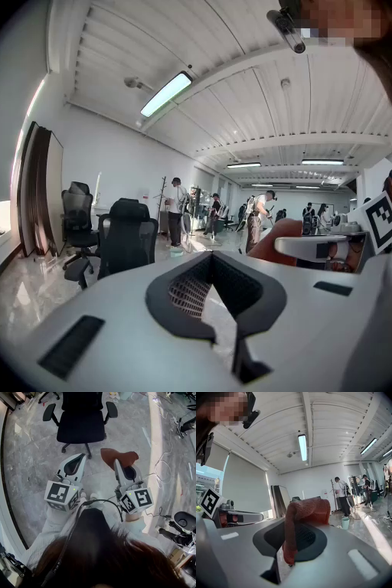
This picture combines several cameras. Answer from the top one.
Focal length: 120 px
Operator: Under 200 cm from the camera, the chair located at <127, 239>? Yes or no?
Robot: Yes.
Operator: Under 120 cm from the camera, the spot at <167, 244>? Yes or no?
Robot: No.
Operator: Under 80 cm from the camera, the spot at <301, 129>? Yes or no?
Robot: No.
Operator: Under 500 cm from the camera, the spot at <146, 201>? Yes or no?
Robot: Yes.
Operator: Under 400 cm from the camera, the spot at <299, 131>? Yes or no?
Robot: Yes.
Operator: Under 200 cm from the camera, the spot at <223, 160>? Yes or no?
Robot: No.
